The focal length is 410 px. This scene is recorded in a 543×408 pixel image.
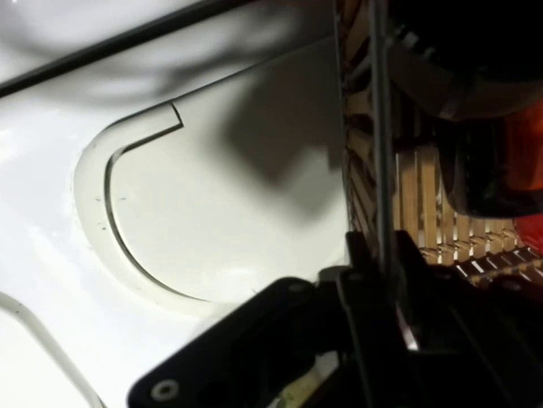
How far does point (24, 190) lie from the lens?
0.214 metres

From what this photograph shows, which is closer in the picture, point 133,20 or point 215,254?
point 133,20

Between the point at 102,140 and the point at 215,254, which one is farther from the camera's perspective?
the point at 215,254

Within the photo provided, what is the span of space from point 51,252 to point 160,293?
59 mm

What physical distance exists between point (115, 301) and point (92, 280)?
18 millimetres

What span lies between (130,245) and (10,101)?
8.6cm

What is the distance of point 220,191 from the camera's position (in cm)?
22.6

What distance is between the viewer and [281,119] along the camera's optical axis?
0.741 ft

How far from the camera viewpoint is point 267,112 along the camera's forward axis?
22.3 centimetres

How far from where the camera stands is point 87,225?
222mm

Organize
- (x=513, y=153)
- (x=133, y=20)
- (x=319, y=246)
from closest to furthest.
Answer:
(x=513, y=153)
(x=133, y=20)
(x=319, y=246)

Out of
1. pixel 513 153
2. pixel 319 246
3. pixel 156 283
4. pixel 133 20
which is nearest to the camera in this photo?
pixel 513 153

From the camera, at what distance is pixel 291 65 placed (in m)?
0.222

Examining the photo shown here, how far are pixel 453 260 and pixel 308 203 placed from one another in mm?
100

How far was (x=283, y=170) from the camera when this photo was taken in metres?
0.233

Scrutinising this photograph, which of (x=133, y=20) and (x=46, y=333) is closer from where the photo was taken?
(x=133, y=20)

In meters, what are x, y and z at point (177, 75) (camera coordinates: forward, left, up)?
(0.216, 0.047, 0.065)

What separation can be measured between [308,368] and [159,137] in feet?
0.457

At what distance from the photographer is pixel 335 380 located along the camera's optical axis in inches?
3.43

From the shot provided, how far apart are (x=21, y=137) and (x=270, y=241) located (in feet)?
0.437

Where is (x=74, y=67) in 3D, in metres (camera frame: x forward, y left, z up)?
(0.208, 0.094, 0.065)

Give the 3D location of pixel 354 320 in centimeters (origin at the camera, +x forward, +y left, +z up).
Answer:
(9.6, -2.0, -2.7)

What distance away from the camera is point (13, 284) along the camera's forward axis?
0.757 ft
